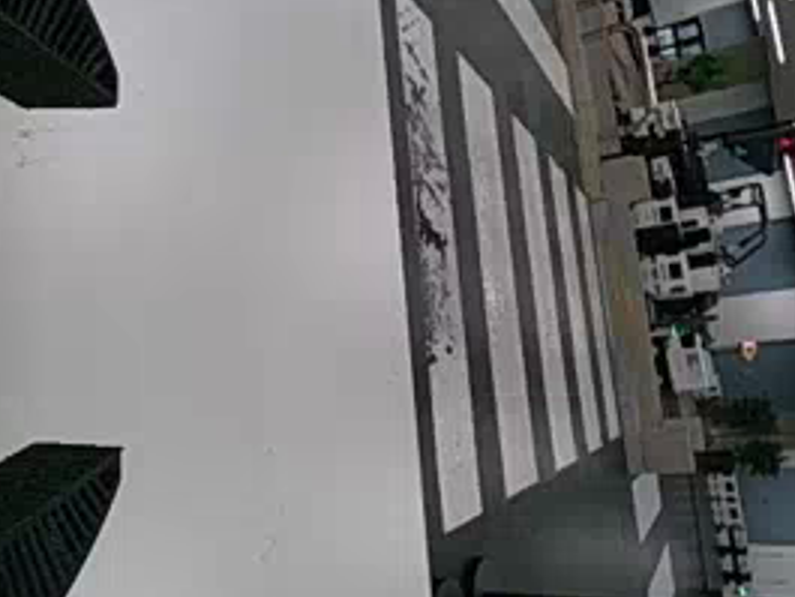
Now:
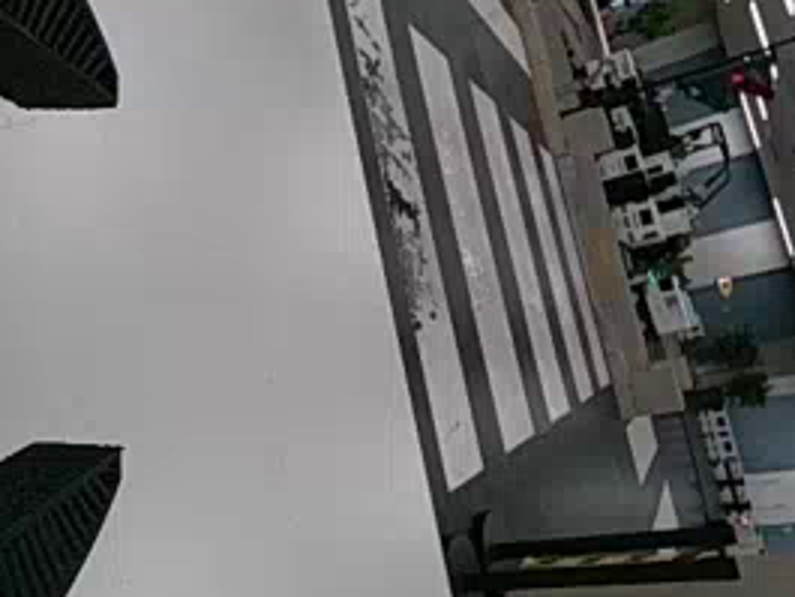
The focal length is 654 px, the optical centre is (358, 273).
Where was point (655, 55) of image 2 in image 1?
[701, 108]
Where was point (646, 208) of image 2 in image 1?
[676, 261]
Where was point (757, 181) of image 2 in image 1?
[793, 247]
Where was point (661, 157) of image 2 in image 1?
[697, 212]
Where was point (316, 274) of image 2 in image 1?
[336, 331]
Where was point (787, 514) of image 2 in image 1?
[788, 591]
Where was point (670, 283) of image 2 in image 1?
[692, 340]
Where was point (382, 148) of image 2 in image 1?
[418, 175]
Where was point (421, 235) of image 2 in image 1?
[446, 267]
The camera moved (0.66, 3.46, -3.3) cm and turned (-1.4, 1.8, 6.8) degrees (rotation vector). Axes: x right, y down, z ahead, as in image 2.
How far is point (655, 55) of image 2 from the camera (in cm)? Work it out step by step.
Match in image 1: (701, 108)
Lens distortion: small
With the camera's turn undone = (701, 108) rotated by (1.4, -1.8, -6.8) degrees = (655, 56)
Shift in y = 56 - 55 = 1 px, too small to triangulate
Estimated depth ≈ 1444.6 cm
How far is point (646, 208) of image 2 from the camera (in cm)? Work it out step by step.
Match in image 1: (676, 261)
Lens distortion: small
With the camera's turn undone = (676, 261) rotated by (1.4, -1.8, -6.8) degrees = (647, 209)
Shift in x = 647 - 646 = 1 px, too small to triangulate
Estimated depth ≈ 864.0 cm
